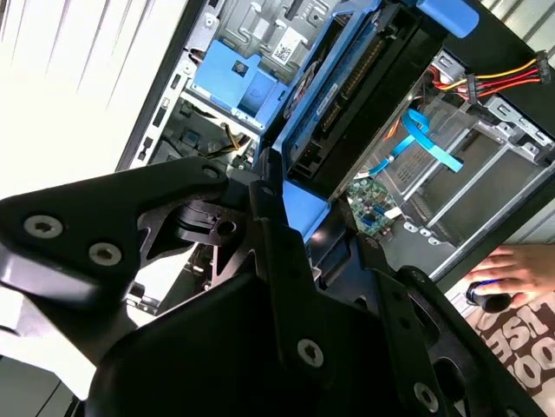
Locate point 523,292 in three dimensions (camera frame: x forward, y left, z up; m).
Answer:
(0.533, -0.388, -0.134)

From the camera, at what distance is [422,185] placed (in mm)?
503

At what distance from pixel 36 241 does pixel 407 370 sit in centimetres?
7.9

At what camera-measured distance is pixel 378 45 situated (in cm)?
12.3

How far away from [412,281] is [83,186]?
10.4 cm

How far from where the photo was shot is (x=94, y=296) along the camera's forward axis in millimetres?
64

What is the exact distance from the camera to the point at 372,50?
0.12 meters

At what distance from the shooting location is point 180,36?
0.837ft

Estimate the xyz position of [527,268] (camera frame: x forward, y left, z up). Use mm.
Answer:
(523, -388, -96)

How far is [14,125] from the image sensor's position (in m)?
0.46

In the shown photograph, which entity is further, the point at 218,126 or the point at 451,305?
the point at 218,126

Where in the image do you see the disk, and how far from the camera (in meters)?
[347,96], 0.131 meters

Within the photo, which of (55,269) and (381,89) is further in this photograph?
(381,89)

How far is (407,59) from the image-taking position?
12.4 centimetres

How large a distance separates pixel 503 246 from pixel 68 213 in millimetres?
640

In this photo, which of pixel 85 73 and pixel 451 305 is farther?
pixel 85 73

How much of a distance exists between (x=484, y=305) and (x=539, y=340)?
0.34 meters

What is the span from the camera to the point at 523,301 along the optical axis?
1.778 ft

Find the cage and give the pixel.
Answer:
(238,77)
